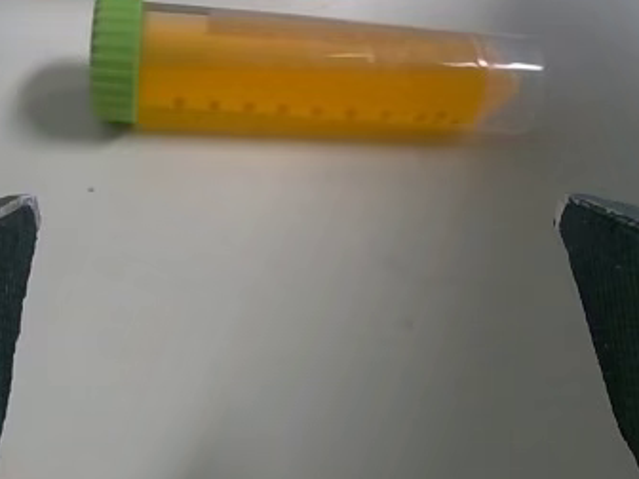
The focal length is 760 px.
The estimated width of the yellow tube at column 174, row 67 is 3 cm.
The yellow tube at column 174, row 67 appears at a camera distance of 19 cm.
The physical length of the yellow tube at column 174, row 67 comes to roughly 12 cm.
